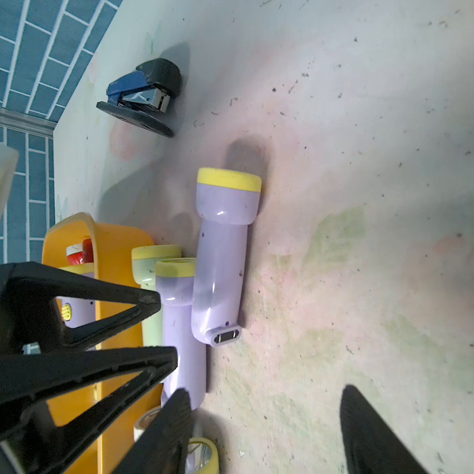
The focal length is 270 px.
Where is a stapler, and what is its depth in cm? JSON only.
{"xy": [140, 96], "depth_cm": 29.4}
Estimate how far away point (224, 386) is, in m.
0.235
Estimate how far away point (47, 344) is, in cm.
15.1
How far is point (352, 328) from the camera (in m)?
0.159
